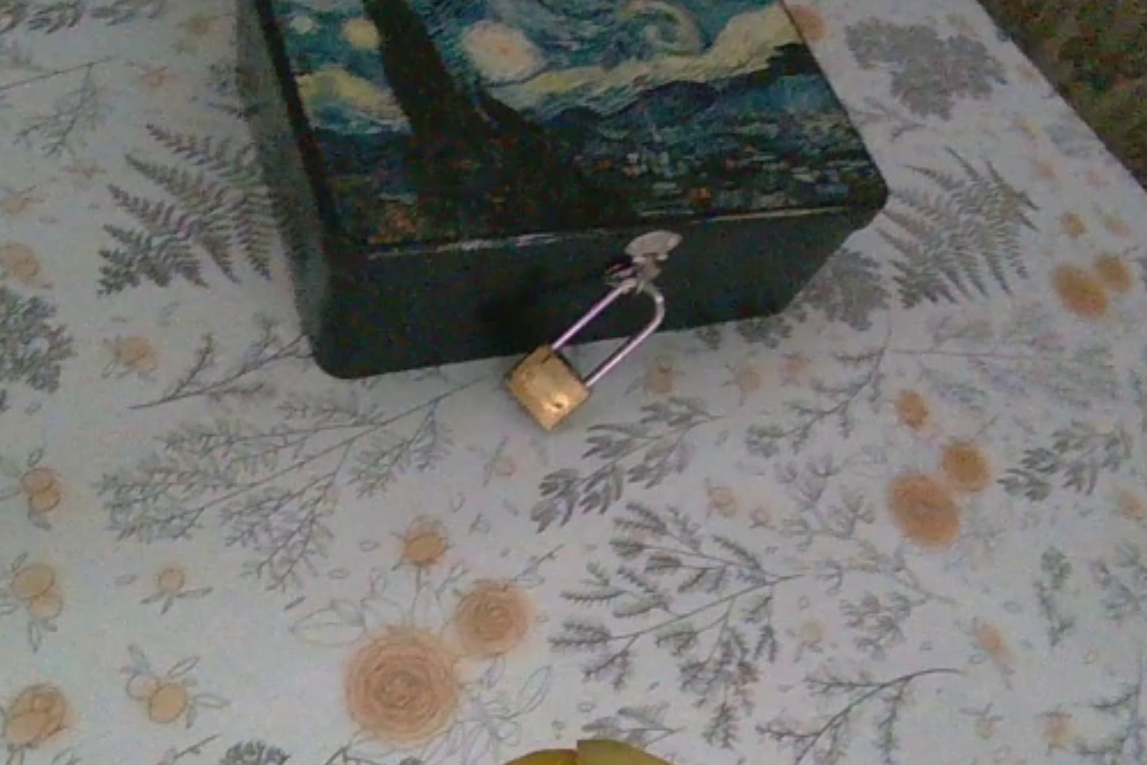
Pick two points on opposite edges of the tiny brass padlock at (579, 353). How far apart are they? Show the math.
True span ≈ 7.8 cm
Opposite edges: (527, 410), (659, 269)
Apparent span = √((659 - 527)² + (410 - 269)²) = 193 px
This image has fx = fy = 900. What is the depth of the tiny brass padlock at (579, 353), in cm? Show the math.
Depth = focal length × true span / apparent span = 900 × 7.8 / 193 = 36.4 cm
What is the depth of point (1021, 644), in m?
0.413
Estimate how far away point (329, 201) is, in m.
0.295
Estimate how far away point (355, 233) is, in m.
0.292
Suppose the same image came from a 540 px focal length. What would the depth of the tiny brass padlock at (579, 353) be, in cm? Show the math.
Depth = focal length × true span / apparent span = 540 × 7.8 / 193 = 21.8 cm
